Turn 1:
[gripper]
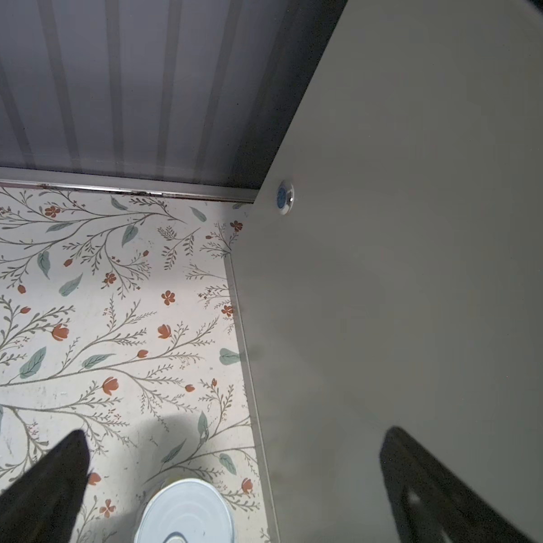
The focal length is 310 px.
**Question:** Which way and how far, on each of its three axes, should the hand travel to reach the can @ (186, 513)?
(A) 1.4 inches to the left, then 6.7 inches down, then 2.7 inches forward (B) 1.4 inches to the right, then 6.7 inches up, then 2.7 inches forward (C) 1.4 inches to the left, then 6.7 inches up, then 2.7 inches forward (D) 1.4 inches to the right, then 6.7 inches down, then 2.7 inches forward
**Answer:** A

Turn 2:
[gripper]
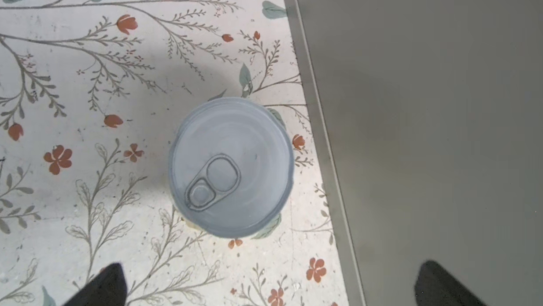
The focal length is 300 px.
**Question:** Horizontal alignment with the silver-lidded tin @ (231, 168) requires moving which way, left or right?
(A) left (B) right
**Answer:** A

